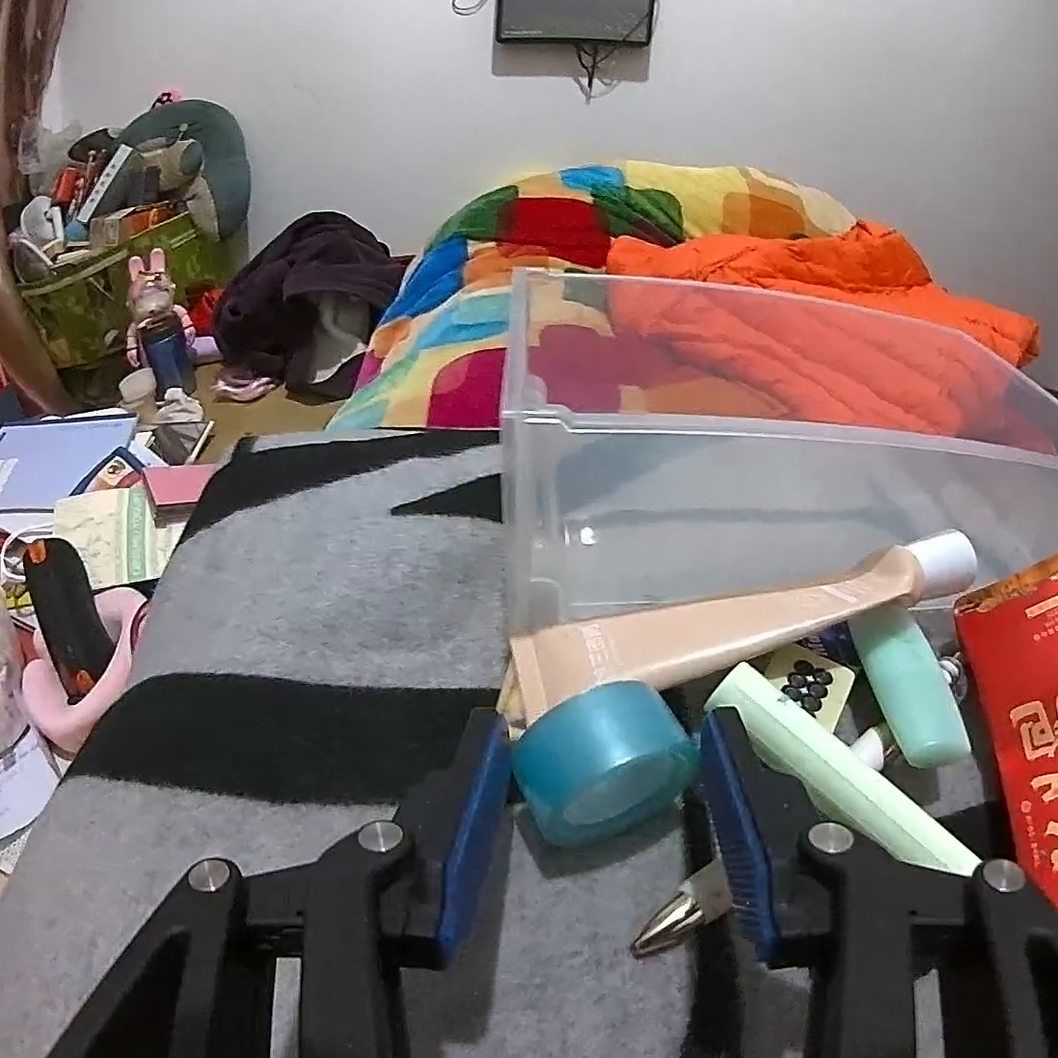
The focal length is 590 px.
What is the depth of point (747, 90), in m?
1.21
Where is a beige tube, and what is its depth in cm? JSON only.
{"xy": [703, 628], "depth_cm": 15.6}
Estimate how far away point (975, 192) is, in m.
1.36
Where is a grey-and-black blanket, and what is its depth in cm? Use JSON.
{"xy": [298, 628], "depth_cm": 16.8}
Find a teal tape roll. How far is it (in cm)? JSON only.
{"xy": [603, 773], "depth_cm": 11.3}
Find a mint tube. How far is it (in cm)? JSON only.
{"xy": [906, 697], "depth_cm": 14.4}
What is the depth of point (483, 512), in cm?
21.6
